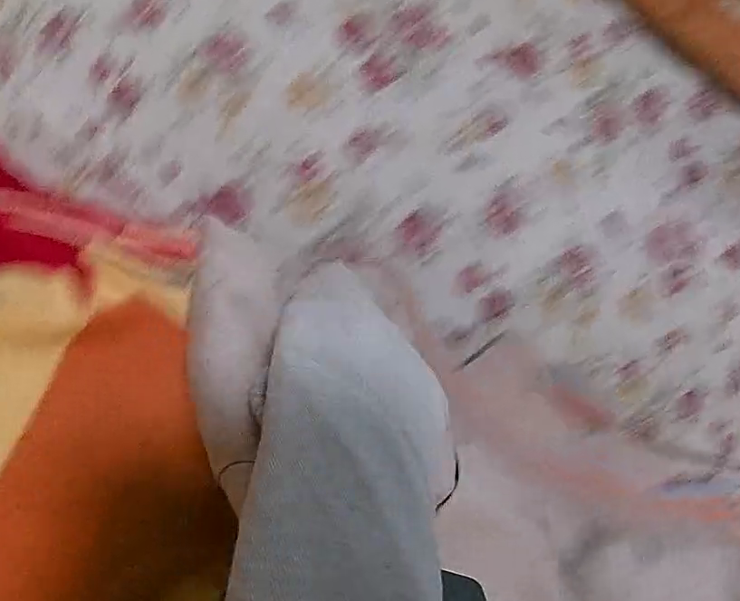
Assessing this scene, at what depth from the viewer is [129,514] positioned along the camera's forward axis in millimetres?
173

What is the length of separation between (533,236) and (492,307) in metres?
0.05

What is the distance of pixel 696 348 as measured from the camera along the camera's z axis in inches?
15.17

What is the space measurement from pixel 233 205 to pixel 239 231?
0.051 ft

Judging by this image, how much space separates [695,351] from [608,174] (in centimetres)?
15.5

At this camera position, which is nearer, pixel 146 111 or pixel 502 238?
pixel 146 111

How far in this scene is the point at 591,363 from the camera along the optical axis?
1.190 ft

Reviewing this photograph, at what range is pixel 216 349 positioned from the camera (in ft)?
0.46

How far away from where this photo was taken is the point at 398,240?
1.090 ft

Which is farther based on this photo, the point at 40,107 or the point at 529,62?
the point at 529,62

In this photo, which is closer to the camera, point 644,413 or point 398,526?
point 398,526

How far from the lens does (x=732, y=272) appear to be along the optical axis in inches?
16.09

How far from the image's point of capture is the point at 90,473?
17.7 cm

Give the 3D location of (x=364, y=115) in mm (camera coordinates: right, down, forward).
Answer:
(-3, -112, 323)

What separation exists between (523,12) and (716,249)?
0.25 metres

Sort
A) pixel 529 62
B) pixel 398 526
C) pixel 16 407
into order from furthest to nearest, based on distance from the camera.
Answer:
pixel 529 62 → pixel 16 407 → pixel 398 526

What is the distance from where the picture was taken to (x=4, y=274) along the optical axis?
23.0 cm

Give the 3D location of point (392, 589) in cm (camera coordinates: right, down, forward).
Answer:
(0.4, 4.5, 7.9)

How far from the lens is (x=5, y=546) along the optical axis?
0.14m

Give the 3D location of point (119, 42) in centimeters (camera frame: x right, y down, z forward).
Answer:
(-14.9, -16.4, 29.1)

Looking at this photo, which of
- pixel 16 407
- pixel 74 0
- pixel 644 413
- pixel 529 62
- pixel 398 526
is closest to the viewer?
pixel 398 526

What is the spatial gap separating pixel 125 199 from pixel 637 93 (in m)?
0.36

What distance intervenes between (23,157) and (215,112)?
125 mm
